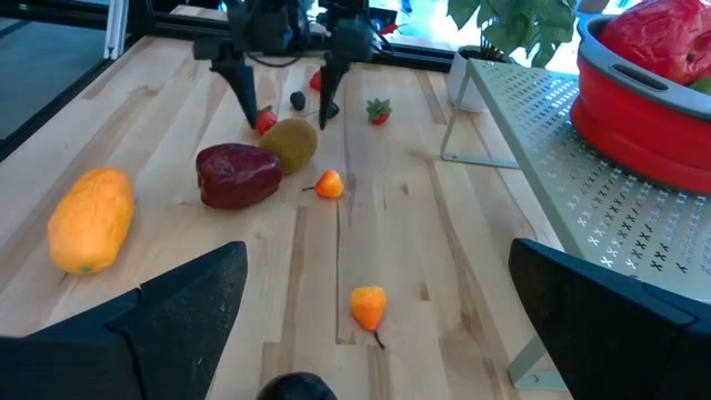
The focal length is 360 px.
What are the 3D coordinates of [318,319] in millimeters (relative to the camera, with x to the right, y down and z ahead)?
(-30, 103, 305)

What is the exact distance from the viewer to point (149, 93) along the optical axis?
0.519m

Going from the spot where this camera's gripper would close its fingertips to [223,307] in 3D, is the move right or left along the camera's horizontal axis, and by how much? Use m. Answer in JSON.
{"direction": "left", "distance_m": 0.043}

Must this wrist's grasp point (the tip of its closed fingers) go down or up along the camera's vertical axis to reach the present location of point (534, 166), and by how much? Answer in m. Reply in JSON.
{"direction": "up", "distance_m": 0.042}

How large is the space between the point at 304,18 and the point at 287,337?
0.296 meters

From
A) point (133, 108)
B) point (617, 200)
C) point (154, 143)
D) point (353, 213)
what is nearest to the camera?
point (617, 200)

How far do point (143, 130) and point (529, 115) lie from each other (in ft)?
1.459

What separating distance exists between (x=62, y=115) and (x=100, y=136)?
0.073 meters

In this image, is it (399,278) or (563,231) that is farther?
(399,278)

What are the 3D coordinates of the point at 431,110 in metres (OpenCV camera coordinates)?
(0.130, -0.144, 0.604)

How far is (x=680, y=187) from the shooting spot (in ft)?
0.853

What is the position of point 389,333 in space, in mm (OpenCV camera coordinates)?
(30, 115, 304)

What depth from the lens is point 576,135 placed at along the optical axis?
0.315 m

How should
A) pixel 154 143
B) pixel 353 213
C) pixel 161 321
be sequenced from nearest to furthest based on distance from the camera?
pixel 161 321
pixel 353 213
pixel 154 143

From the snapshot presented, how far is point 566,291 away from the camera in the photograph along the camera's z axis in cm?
8.4

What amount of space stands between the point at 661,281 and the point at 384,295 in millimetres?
183

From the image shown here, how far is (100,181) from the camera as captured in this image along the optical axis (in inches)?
12.50

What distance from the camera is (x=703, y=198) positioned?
26.8 centimetres

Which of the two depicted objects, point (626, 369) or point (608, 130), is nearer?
point (626, 369)

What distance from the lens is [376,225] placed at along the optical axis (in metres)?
0.394

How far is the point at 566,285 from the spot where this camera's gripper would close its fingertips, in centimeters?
4.7

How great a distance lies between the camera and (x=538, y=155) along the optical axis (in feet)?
0.938

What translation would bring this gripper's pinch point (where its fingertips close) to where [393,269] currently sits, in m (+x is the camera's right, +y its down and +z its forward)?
(0.029, 0.052, 0.244)

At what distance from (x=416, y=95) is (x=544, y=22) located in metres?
0.224

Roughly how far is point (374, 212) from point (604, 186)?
21.7 cm

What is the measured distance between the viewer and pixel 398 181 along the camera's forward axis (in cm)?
45.3
